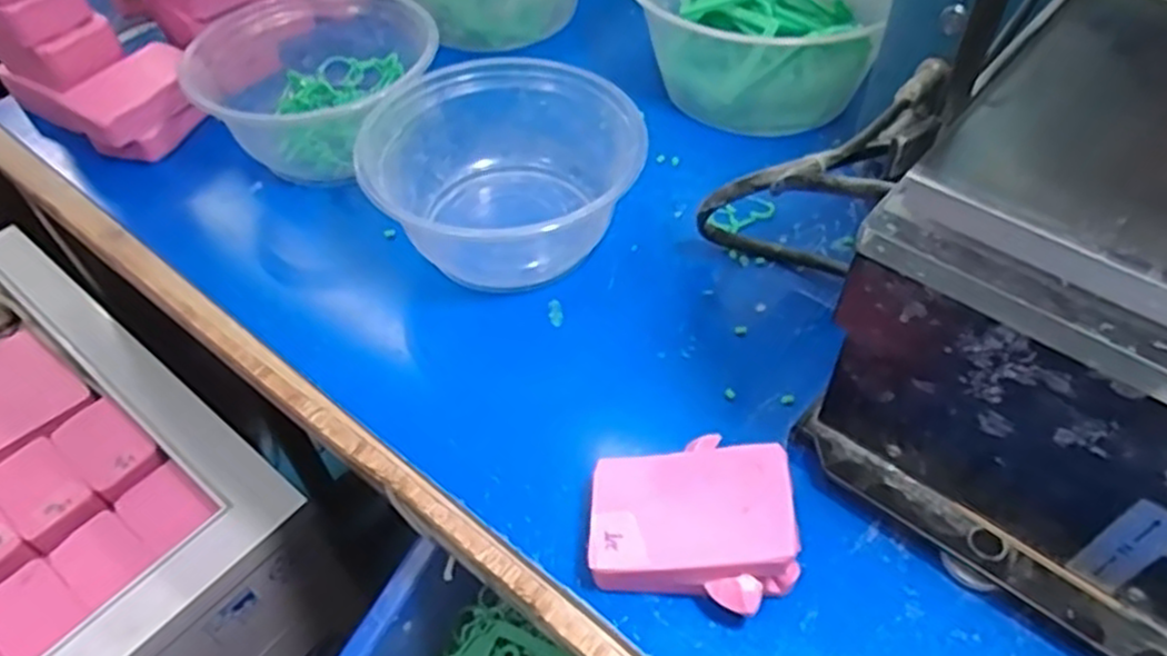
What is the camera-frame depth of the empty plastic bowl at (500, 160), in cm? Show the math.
Edge pixels: (352, 160), (646, 160)
Physical size across the line of sight ≈ 15.0 cm
Apparent size = 646 − 352 = 294 px
Focal length ≈ 790 px
Distance = focal length × physical size ÷ apparent size = 790 × 15.0 ÷ 294 = 40.3 cm
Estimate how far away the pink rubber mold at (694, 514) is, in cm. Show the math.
Edge pixels: (588, 525), (797, 525)
Physical size across the line of sight ≈ 7.6 cm
Apparent size = 797 − 588 = 209 px
Distance = focal length × physical size ÷ apparent size = 790 × 7.6 ÷ 209 = 28.7 cm
